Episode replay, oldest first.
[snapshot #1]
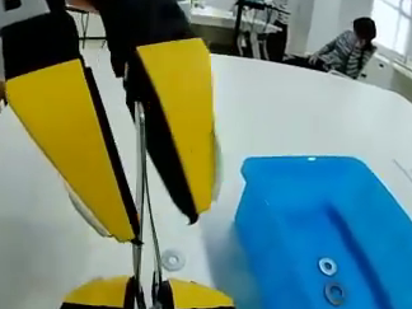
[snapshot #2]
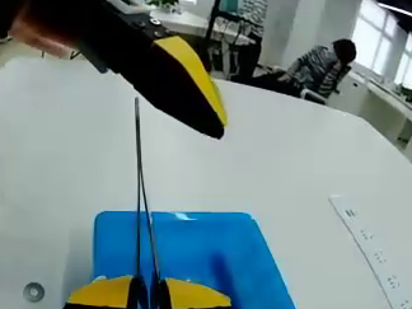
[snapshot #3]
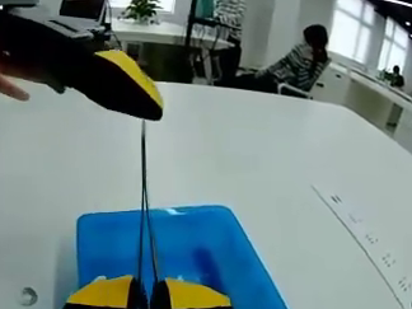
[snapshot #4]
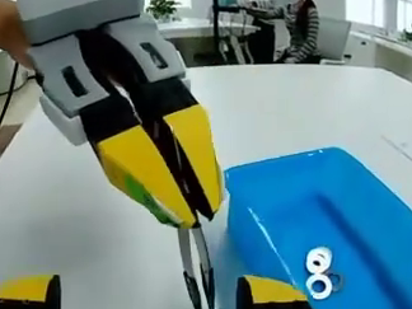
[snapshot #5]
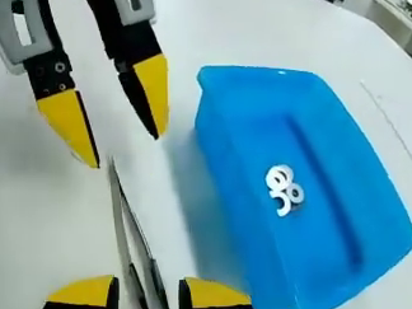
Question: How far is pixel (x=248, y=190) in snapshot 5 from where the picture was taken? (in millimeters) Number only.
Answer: 145

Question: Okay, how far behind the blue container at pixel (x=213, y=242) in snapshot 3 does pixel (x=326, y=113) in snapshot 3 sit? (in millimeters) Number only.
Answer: 577

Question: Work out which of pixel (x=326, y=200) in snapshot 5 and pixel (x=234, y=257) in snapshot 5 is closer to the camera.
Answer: pixel (x=234, y=257) in snapshot 5

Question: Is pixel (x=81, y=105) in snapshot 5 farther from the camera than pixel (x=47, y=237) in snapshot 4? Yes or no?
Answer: No

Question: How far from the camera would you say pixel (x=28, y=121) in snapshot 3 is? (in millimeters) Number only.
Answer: 373

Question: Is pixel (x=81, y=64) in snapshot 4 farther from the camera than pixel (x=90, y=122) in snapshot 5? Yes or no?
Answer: No

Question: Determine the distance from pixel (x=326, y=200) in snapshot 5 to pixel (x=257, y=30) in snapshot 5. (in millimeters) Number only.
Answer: 288

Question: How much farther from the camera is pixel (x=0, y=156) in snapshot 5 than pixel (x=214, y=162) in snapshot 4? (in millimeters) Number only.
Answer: 41

